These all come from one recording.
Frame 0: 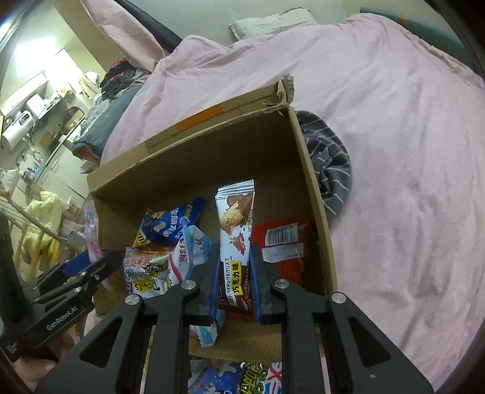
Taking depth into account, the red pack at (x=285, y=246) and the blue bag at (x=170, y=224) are thirteen centimetres apart.
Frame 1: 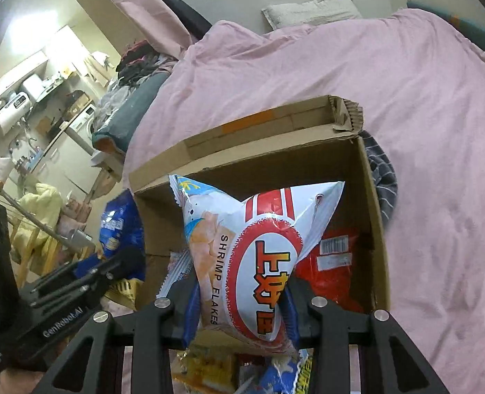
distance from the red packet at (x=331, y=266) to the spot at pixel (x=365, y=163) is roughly eleven centimetres
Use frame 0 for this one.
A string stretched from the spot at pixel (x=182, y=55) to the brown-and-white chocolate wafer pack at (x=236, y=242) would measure ninety-two centimetres.
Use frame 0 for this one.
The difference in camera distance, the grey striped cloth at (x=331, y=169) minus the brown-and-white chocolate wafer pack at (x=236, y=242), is nine centimetres.
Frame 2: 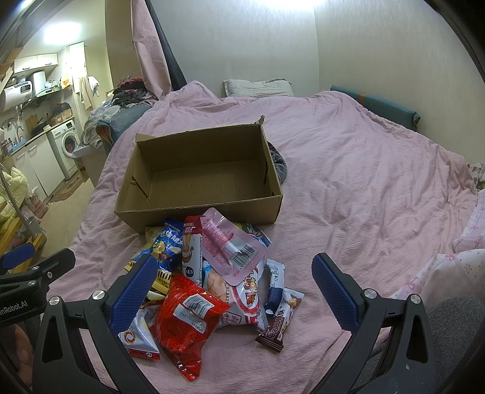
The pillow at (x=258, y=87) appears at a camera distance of one hundred forty-five centimetres.
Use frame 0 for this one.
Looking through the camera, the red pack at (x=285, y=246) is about sixteen centimetres away.
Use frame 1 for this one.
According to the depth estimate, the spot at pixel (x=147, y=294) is twenty-four centimetres from the camera.
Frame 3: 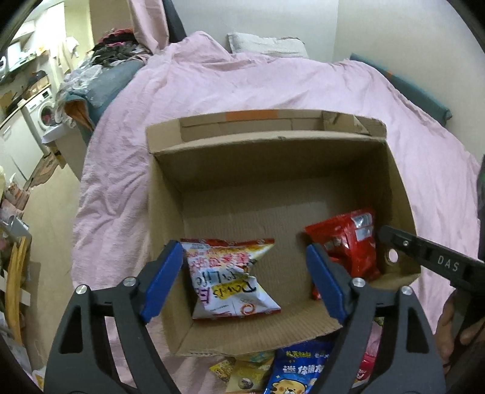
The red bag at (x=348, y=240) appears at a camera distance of twenty centimetres.
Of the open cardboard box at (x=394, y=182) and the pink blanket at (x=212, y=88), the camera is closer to the open cardboard box.
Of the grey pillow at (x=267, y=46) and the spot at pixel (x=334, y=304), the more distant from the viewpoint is the grey pillow at (x=267, y=46).
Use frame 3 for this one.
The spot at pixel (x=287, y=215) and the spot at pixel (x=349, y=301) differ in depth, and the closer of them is the spot at pixel (x=349, y=301).
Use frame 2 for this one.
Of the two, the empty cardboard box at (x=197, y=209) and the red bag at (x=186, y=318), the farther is the empty cardboard box.
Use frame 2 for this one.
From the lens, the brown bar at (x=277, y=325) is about sixteen centimetres away.
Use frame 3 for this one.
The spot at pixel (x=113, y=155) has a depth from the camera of thirty centimetres.
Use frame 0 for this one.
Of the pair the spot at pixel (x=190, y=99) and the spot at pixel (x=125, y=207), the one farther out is the spot at pixel (x=190, y=99).
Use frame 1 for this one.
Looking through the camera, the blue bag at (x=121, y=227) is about fifteen centimetres away.
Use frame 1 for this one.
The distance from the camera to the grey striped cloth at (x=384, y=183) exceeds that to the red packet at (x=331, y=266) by four centimetres.
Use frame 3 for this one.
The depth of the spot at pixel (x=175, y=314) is thirteen centimetres.
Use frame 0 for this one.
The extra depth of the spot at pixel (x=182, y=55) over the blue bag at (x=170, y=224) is forty-three centimetres.
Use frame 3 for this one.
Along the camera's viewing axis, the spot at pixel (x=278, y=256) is twenty-three centimetres out.
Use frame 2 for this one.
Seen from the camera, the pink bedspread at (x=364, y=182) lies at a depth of thirty-nine centimetres.
